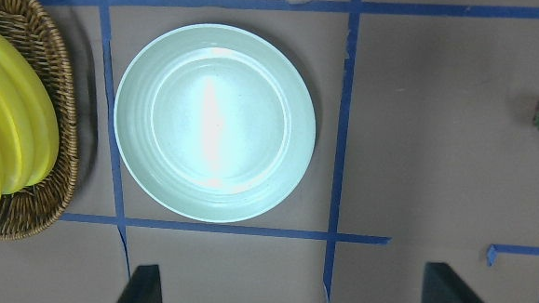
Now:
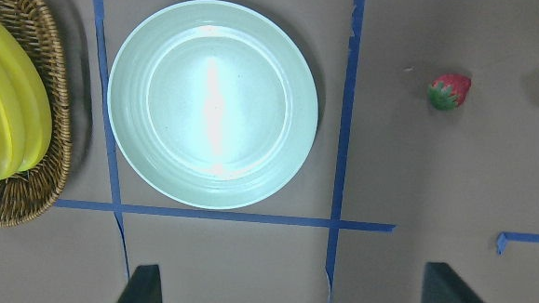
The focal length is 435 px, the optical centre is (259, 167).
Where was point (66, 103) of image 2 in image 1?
[74, 120]
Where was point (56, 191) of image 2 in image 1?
[62, 204]
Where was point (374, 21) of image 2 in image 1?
[368, 44]
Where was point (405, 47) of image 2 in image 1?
[397, 69]
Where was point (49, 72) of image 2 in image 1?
[58, 90]
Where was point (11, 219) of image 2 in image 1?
[17, 233]
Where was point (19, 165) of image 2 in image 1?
[27, 180]
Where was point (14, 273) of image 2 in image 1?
[17, 286]
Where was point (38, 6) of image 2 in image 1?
[49, 28]
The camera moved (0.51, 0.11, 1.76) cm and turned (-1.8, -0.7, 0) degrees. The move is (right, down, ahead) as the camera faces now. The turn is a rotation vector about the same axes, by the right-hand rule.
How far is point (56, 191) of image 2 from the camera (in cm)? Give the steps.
In image 1: (62, 204)
Lens distortion: small
Without the rotation = (62, 204) rotated by (1.8, 0.7, 0) degrees = (69, 190)
Parallax in x = 69 - 56 = 13 px
Pixels from centre = 69 - 259 = -190 px
Depth = (focal length × move right - pixels from centre × move ahead) / parallax = (435 × 0.51 - (-190) × 1.76) / 13 = (221.85 - (-334.4)) / 13 = 556.25 / 13 = 42.8 cm
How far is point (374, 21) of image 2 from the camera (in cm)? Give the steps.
In image 1: (368, 44)
Lens distortion: small
Without the rotation = (368, 44) rotated by (1.8, 0.7, 0) degrees = (375, 29)
Parallax in y = 29 - 21 = 8 px, too small to triangulate
Estimated depth ≈ 38.3 cm
